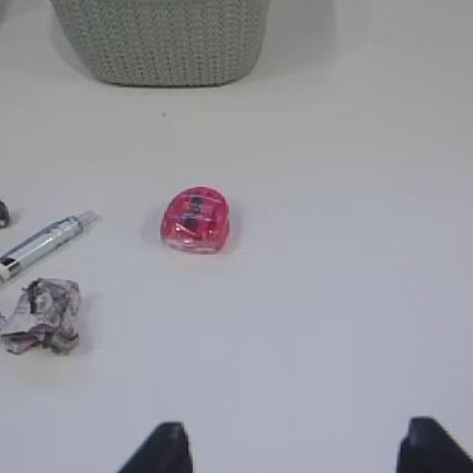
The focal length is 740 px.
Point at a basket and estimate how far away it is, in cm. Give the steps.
Position in the image: (176, 20)
Endpoints: (59, 20), (265, 20)
Apparent size = 265 - 59 = 206 px
True size ≈ 13.5 cm
Depth = focal length * true size / apparent size = 740 * 13.5 / 206 = 48.5 cm
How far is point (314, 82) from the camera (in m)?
0.537
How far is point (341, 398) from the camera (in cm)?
37.3
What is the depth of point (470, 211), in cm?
45.5
